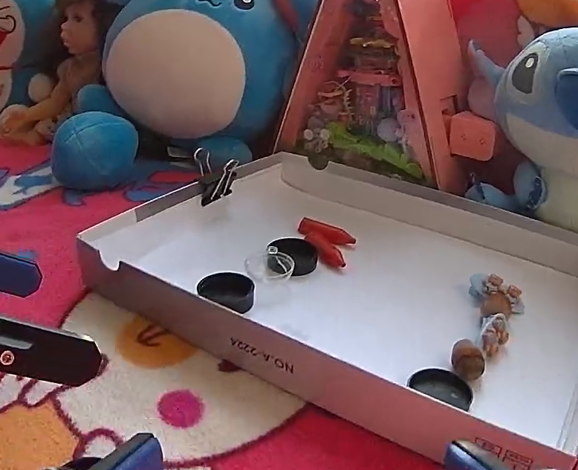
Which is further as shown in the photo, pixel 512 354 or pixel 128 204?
pixel 128 204

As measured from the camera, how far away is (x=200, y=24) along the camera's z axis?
479 mm

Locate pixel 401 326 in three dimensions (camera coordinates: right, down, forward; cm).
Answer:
(6.5, 5.2, 31.1)

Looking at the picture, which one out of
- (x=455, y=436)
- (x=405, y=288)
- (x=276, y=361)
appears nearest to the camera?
(x=455, y=436)

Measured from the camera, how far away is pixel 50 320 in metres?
0.305

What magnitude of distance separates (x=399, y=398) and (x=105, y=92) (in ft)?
1.483

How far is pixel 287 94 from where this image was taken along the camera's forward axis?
49.0 cm

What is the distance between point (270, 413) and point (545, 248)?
0.811 ft

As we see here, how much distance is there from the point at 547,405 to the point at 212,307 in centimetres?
17.6

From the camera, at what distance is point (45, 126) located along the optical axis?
2.098 ft

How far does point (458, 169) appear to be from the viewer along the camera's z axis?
0.450 metres

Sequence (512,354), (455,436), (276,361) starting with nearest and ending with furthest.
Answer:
1. (455,436)
2. (276,361)
3. (512,354)

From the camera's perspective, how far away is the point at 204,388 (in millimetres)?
259

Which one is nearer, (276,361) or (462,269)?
(276,361)

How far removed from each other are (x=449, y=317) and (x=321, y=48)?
10.31 inches

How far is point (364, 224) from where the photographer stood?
0.429 m

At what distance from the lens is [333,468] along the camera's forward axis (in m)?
0.218

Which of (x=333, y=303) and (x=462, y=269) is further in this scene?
(x=462, y=269)

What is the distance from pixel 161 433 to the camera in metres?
0.232

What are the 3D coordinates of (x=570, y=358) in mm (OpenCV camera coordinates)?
(163, 67, 285)

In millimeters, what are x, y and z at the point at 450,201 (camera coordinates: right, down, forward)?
(123, -28, 412)

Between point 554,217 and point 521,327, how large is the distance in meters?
0.110

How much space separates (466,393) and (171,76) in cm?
37.9
